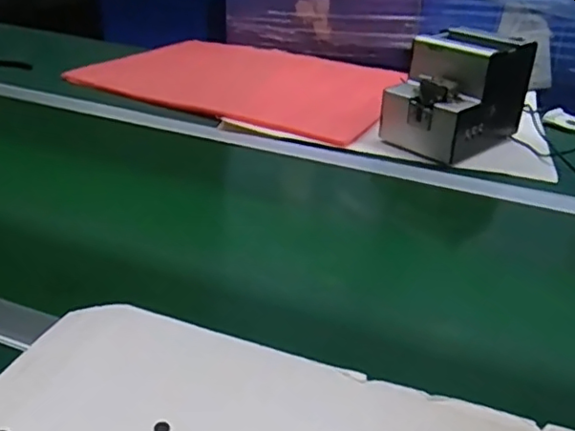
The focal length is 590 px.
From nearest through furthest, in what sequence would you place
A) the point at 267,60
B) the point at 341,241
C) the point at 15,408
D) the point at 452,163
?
the point at 15,408, the point at 452,163, the point at 267,60, the point at 341,241

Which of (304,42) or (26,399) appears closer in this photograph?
(26,399)

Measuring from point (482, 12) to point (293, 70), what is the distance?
0.37 metres

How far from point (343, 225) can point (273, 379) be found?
1.14 m

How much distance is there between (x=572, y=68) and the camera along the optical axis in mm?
1074

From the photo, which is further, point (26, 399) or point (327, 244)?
point (327, 244)

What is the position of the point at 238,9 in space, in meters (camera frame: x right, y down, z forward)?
(-0.106, -0.445, 1.269)

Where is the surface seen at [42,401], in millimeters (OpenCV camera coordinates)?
(-170, 130, 409)

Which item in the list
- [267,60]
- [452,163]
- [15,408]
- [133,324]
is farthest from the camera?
[267,60]

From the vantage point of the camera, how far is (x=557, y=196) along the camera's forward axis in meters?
0.78

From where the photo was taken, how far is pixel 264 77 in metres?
1.17

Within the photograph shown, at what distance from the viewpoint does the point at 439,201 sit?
1042 millimetres

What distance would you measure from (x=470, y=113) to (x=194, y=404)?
21.66 inches

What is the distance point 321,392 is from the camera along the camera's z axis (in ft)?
1.40

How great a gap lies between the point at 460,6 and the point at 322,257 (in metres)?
0.77

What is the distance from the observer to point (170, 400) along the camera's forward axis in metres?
0.41

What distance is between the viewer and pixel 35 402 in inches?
16.08

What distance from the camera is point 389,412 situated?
417 mm

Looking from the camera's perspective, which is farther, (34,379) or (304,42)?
(304,42)

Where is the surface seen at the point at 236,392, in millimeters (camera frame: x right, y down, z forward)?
(-36, 126, 419)

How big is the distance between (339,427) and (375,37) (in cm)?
94.5

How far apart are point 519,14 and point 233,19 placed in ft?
1.91

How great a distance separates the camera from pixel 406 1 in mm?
1124
